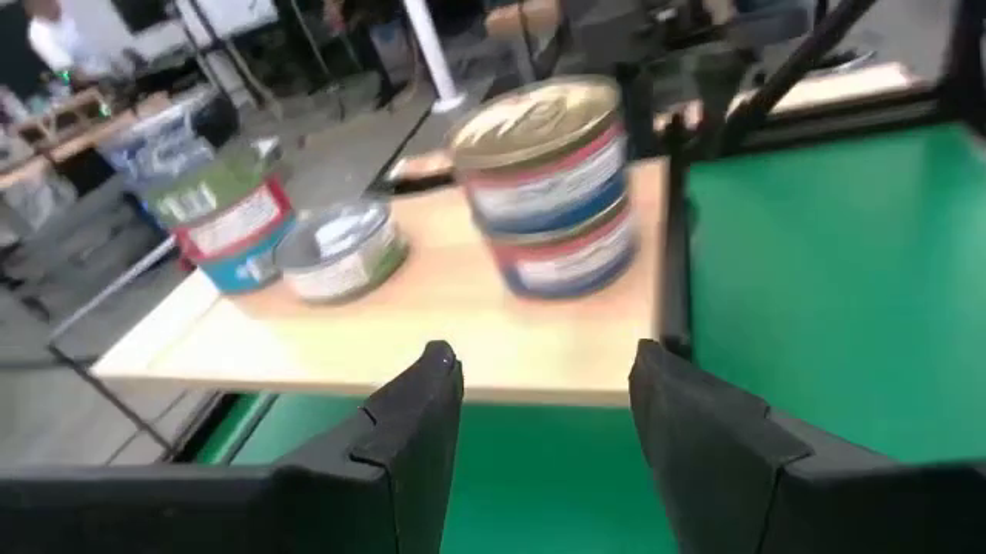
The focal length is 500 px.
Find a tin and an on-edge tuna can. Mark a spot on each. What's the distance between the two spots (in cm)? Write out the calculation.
Tin: at (560, 263), depth ≈ 24.4 cm
On-edge tuna can: at (539, 146), depth ≈ 21.7 cm
Gap in the image plane ≈ 5.1 cm
Depth gap = 24.4 - 21.7 = 2.7 cm
Total distance = √(gap in the image plane² + depth gap²) = √(5.1² + 2.7²) = 5.8 cm
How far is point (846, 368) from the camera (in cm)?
34.3
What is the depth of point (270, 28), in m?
4.132
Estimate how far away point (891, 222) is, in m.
0.435
